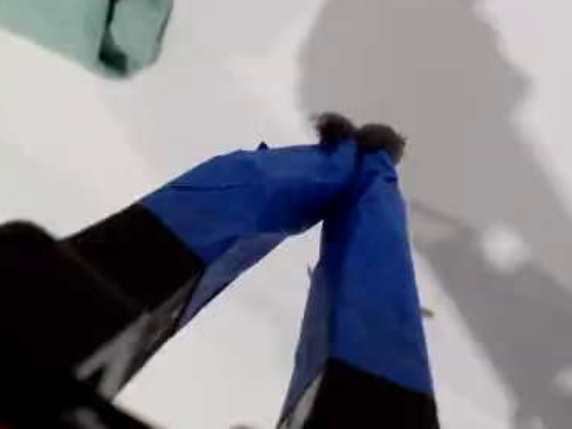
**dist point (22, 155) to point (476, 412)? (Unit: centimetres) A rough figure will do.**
About 22 centimetres apart.

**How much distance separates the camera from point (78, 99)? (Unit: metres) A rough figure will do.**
0.32 metres, roughly.

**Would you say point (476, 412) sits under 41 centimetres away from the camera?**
yes

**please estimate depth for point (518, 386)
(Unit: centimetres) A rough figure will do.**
It's roughly 24 centimetres from the lens.

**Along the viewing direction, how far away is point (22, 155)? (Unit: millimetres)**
That's 348 millimetres.

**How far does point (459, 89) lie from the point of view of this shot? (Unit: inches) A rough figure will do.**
It's 9 inches away.

